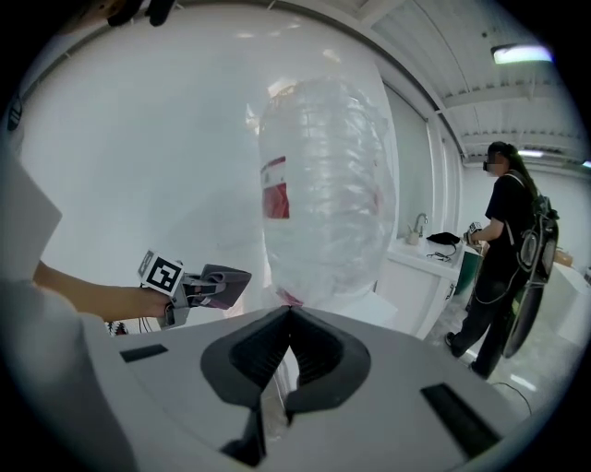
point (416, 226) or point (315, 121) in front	point (315, 121)
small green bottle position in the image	Not in frame
